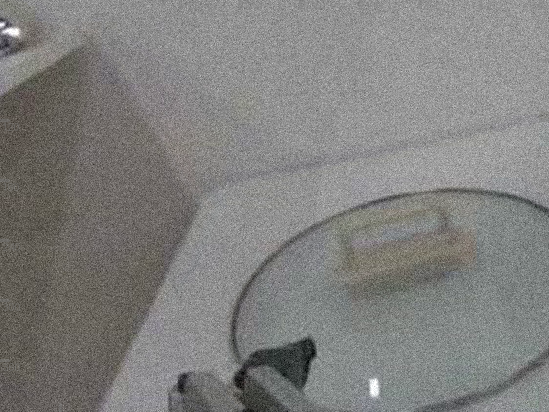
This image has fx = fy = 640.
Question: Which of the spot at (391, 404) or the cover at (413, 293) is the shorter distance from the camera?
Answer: The spot at (391, 404)

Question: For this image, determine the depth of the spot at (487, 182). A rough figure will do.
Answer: 599 millimetres

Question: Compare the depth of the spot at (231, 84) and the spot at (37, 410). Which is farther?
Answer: The spot at (37, 410)

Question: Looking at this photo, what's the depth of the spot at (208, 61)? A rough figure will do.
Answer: 717 millimetres

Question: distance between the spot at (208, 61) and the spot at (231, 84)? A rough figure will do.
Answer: 34 millimetres

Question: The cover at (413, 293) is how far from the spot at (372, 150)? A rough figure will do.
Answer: 286 millimetres

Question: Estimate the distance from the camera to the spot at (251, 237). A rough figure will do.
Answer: 645 millimetres

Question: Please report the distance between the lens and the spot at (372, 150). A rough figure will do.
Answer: 737 millimetres

